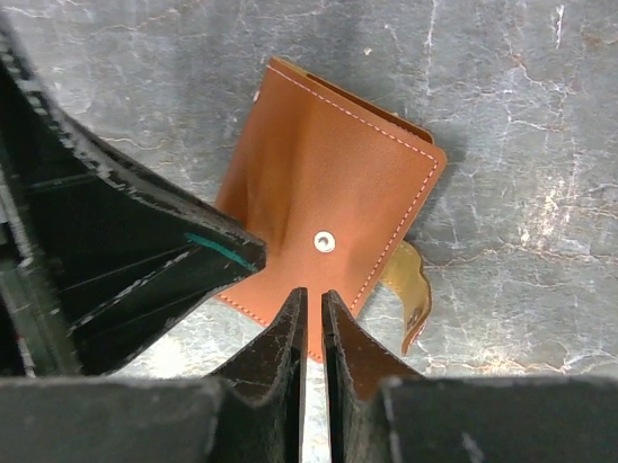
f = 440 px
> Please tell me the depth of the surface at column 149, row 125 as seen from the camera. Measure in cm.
21.3
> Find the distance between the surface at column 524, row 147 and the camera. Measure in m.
0.159
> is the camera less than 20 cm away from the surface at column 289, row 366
yes
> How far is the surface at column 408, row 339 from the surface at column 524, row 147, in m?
0.086
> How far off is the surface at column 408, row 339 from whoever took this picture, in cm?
17.9
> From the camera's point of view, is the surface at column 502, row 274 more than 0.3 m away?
no
